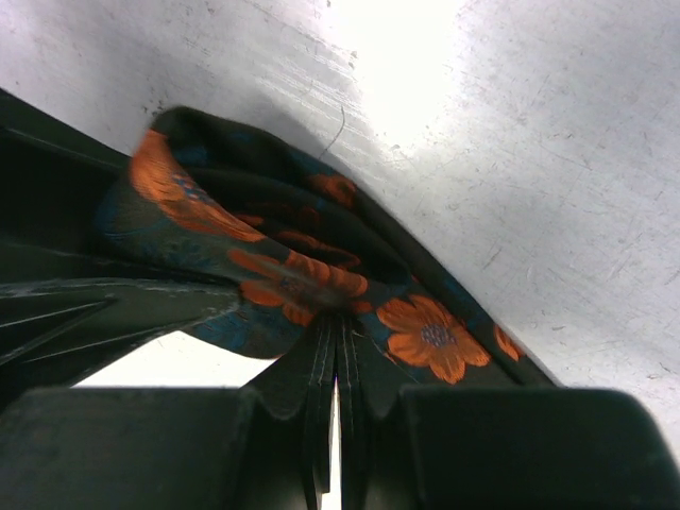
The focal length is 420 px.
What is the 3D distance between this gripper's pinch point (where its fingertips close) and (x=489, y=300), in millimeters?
58

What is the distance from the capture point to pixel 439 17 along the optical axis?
11.3 cm

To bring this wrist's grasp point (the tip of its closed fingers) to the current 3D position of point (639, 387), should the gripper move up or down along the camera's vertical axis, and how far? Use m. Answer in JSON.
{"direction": "down", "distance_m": 0.030}

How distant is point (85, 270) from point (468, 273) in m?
0.118

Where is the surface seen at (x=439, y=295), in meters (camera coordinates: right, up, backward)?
(0.037, -0.015, -0.153)

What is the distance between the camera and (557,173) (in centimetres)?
12.3

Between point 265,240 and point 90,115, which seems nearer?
point 265,240

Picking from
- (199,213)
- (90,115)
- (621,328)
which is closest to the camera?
(199,213)

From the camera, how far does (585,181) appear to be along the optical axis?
4.78 inches

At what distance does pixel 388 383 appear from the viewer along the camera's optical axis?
84mm

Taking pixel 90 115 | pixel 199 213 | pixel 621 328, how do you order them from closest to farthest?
pixel 199 213 → pixel 621 328 → pixel 90 115

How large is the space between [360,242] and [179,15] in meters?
0.096

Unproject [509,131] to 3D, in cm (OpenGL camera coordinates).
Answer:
(5.0, 3.6, -12.2)

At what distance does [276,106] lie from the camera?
0.142m

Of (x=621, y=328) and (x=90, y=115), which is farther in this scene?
(x=90, y=115)

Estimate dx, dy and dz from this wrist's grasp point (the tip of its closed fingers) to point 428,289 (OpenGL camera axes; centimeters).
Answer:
(3.6, 0.6, -0.4)

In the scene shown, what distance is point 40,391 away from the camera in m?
0.032

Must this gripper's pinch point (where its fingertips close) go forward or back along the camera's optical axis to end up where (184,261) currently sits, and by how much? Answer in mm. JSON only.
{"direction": "back", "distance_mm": 37}

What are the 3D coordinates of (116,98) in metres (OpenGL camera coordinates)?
(-0.087, 0.061, -0.162)

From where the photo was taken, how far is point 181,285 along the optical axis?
113mm

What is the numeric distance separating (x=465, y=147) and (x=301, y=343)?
7.7 cm

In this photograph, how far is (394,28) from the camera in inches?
4.65

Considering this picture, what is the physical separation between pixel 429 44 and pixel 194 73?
81mm

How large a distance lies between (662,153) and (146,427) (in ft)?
0.446

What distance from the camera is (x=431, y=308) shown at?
0.152m

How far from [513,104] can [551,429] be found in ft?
0.358

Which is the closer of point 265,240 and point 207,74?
point 265,240
